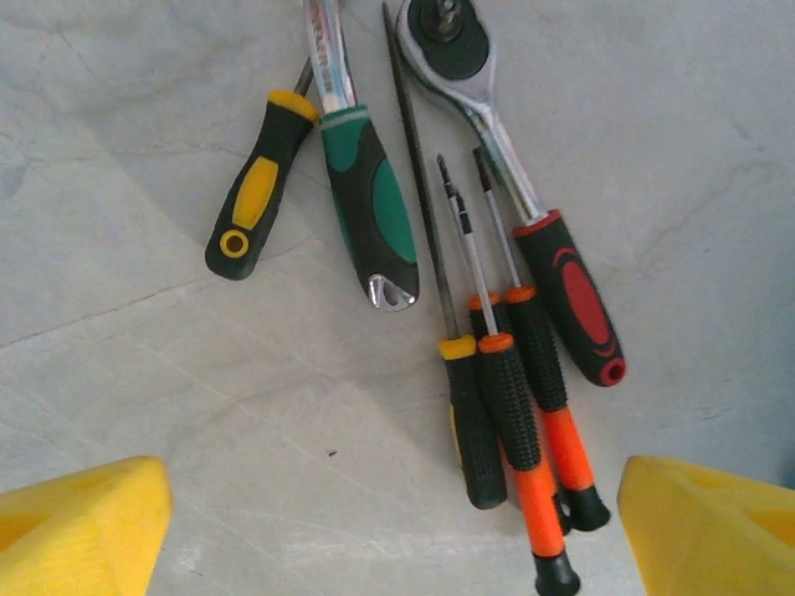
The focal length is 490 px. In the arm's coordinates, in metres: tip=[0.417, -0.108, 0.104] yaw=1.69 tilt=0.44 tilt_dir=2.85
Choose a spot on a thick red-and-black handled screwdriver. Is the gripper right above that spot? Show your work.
Thick red-and-black handled screwdriver: pixel (531, 328)
Going straight down, the gripper lands at: (349, 388)
Error right in the image ≈ 0.061 m
Error up in the image ≈ 0.022 m
Image right, in the arm's axes = (cos(yaw), sin(yaw)) = (cos(1.69), sin(1.69)) = (-0.119, 0.993)
Image up, in the arm's axes = (-sin(yaw), cos(yaw)) = (-0.993, -0.119)
Move = error right * image right + error up * image up = 0.061 * (-0.119, 0.993) + 0.022 * (-0.993, -0.119) = (-0.029, 0.058) m
Goal = tip + move = (0.417, -0.108) + (-0.029, 0.058) = (0.388, -0.050) m
Length of the move = sqrt((-0.029)^2 + 0.058^2) = 0.065 m
Lined up (within 0.02 m)? 0.065 >= 0.02, so no
